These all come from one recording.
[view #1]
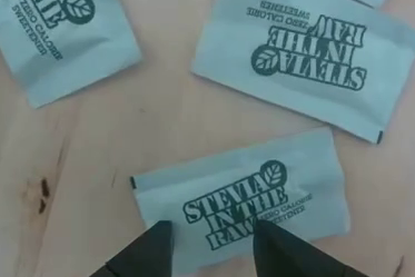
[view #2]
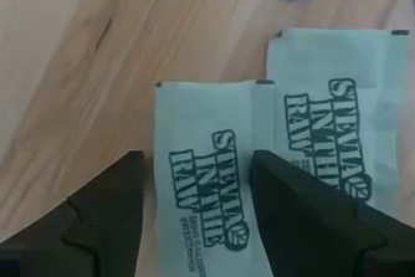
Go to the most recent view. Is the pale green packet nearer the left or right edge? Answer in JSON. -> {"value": "right"}
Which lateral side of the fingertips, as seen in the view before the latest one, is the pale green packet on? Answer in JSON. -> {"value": "left"}
